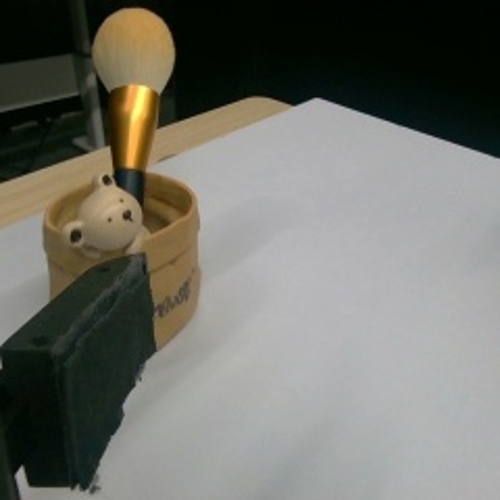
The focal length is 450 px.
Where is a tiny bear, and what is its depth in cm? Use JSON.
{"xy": [107, 228], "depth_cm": 18.8}
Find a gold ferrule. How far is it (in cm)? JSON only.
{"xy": [134, 98], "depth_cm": 24.5}
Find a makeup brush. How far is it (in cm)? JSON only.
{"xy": [134, 53], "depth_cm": 24.4}
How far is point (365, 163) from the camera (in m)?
0.482
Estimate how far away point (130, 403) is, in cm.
23.0
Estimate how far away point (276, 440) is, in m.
0.223
